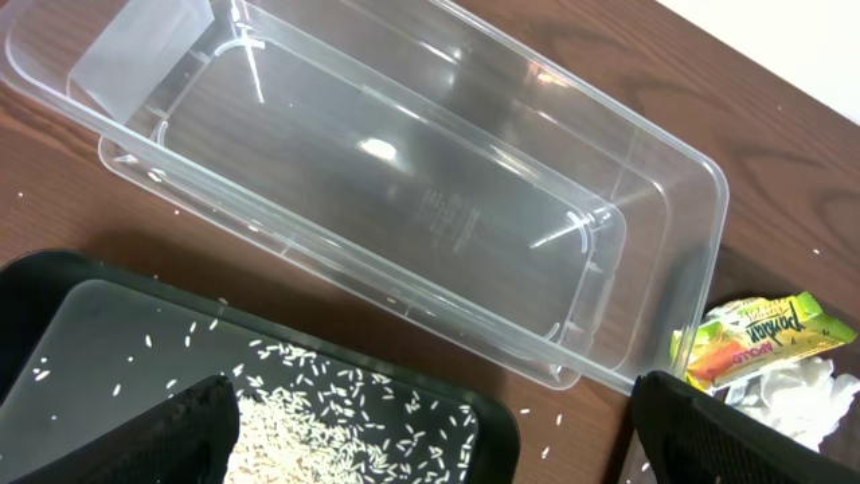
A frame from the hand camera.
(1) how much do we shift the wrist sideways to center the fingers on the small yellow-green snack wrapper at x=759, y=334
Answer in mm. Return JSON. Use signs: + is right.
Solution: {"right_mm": 242}
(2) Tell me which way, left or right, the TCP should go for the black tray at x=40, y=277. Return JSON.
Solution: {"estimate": "left"}
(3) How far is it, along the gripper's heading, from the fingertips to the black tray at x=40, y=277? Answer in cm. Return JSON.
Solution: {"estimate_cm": 11.6}
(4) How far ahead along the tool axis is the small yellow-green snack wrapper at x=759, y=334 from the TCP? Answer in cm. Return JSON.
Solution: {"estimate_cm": 18.8}
